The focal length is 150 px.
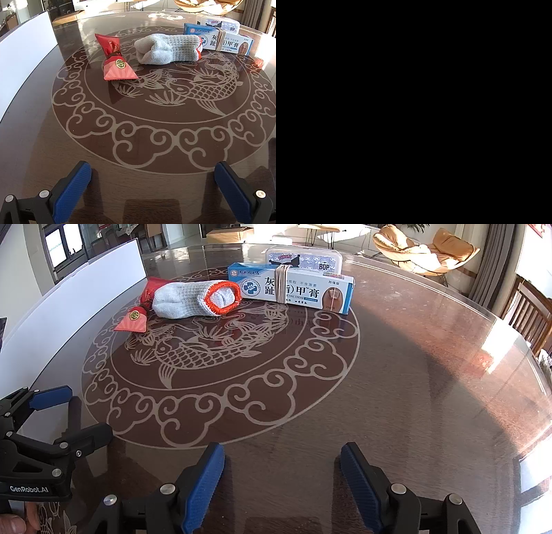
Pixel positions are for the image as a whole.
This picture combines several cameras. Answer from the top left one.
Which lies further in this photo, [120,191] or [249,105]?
[249,105]

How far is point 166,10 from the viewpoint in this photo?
6.891 feet

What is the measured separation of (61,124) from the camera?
0.482 ft

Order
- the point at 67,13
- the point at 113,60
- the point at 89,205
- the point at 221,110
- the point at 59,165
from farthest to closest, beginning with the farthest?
1. the point at 67,13
2. the point at 113,60
3. the point at 221,110
4. the point at 59,165
5. the point at 89,205

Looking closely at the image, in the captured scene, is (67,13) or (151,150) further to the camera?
(67,13)

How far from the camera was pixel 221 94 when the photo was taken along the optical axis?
158 millimetres

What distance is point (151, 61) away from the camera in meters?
0.18

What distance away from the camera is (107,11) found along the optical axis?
223.3 centimetres

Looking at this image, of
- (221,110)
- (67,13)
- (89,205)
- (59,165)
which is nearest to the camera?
(89,205)

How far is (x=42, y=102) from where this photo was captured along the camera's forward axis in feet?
0.57

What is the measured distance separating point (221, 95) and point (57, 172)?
198mm

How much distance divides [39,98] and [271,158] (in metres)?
0.30

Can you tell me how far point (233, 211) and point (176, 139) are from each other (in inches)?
3.11

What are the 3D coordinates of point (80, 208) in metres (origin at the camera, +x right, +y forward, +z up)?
(-0.049, 0.093, -0.077)

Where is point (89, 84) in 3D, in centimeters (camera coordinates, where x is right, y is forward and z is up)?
(-6.3, 18.4, 3.7)

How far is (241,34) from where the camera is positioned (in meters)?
0.20

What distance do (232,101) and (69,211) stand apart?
0.631ft

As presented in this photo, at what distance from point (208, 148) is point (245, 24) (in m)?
2.66

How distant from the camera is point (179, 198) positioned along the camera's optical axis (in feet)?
0.31

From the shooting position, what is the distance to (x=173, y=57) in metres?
0.19

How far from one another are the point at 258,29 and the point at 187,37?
8.118 feet

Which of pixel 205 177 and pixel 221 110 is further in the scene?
pixel 221 110

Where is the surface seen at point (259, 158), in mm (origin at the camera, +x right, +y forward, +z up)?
(120, 103, -45)
